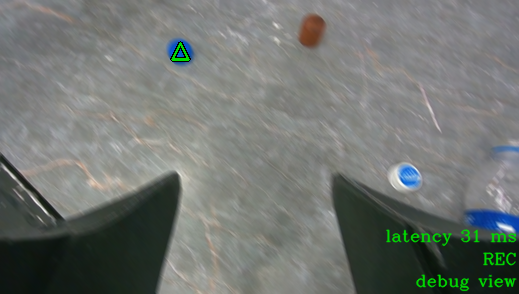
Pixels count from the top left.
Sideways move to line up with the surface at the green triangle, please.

Left 9.7 centimetres

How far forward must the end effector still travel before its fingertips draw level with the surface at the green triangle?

22.1 centimetres

